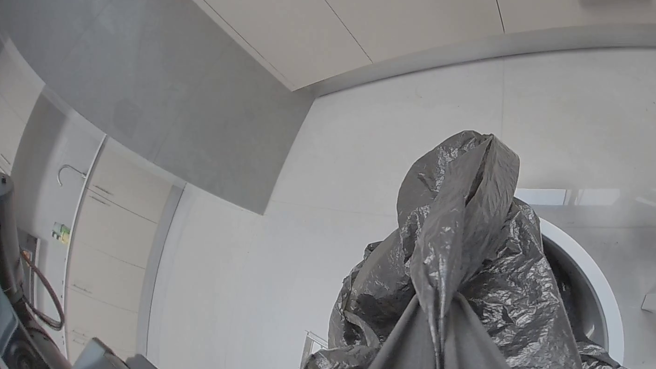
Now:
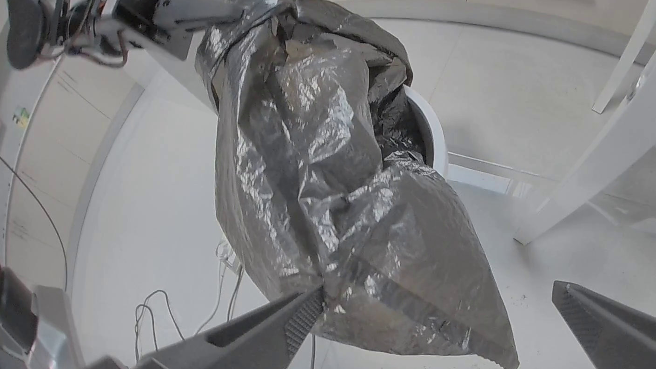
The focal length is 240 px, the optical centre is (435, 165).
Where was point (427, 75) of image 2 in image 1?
[487, 131]
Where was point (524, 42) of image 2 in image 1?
[577, 60]
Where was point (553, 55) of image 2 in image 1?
[614, 67]
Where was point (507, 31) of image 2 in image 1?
[554, 53]
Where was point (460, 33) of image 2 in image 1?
[503, 69]
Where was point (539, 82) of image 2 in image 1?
[614, 106]
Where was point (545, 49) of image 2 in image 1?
[603, 62]
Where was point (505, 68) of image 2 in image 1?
[571, 99]
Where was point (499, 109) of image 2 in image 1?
[584, 154]
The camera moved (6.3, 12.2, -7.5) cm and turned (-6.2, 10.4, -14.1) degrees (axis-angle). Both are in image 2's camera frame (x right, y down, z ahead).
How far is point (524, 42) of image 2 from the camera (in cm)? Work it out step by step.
In image 1: (577, 60)
Lens distortion: too large to triangulate
Depth by eye ≈ 63.7 cm
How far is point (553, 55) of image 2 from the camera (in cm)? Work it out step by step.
In image 1: (614, 67)
Lens distortion: too large to triangulate
Depth by eye ≈ 60.3 cm
